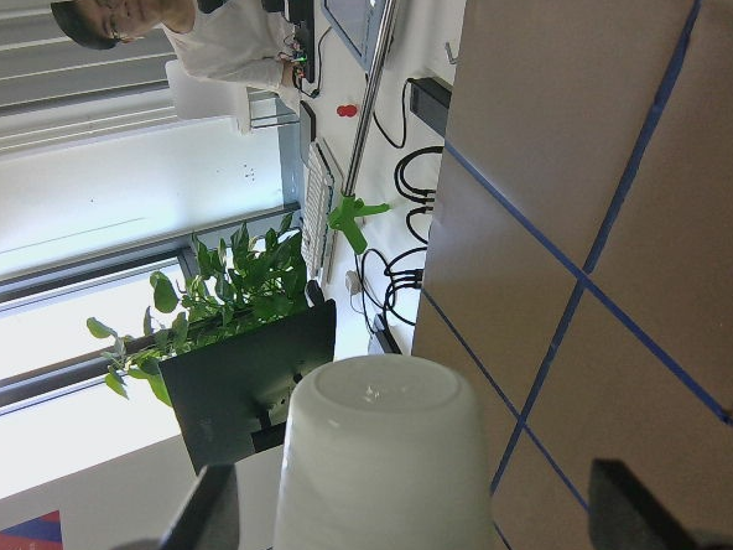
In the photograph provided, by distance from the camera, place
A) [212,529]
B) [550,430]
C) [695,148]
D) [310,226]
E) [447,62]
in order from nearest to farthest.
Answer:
[212,529], [695,148], [550,430], [447,62], [310,226]

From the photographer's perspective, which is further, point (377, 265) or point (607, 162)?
point (377, 265)

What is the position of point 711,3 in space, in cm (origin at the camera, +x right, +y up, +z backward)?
(20.6, 16.3, -34.0)

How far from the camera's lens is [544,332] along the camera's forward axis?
1.933 ft

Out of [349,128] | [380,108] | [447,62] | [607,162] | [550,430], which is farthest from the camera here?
[349,128]

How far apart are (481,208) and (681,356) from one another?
0.850 ft

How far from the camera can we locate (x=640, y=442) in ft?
1.66

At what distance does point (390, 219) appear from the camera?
1.04m

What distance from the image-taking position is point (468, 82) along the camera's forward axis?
22.96 inches

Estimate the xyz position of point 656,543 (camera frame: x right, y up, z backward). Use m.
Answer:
(0.056, -0.052, -0.111)

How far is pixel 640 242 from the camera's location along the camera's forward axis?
0.44 m

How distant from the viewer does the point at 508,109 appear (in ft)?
1.77

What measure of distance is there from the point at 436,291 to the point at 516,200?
0.802 feet

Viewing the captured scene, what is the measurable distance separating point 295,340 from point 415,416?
92.0 centimetres

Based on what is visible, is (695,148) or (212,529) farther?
(695,148)

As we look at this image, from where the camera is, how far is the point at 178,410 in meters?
1.03

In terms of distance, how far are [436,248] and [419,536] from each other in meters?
0.62

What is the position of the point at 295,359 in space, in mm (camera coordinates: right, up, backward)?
(-135, -161, -1095)

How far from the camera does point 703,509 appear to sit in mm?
463

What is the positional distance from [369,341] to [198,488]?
3.831ft

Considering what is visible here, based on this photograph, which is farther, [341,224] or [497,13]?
[341,224]

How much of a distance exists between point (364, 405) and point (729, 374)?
361 millimetres

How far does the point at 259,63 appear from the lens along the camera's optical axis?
4.982ft
